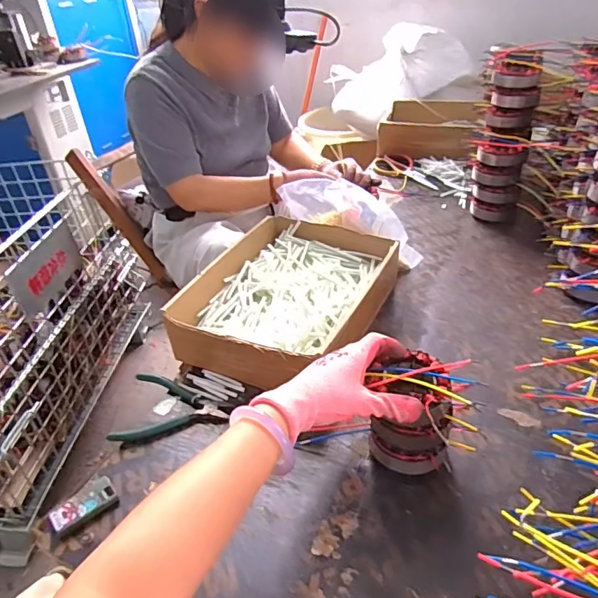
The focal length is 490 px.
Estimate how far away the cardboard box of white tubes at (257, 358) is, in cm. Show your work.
Opposite edges: (213, 373), (377, 237)
Real size ≈ 32.9 cm
Size in the image = sqrt((377 - 213)^2 + (373 - 237)^2) = 213 px
Distance from the camera = focal length * real size / size in the image = 490 * 32.9 / 213 = 75.7 cm
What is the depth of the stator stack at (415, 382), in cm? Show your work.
Opposite edges: (411, 351), (411, 476)
Real size ≈ 13.4 cm
Size in the image = 476 - 351 = 125 px
Distance from the camera = focal length * real size / size in the image = 490 * 13.4 / 125 = 52.5 cm
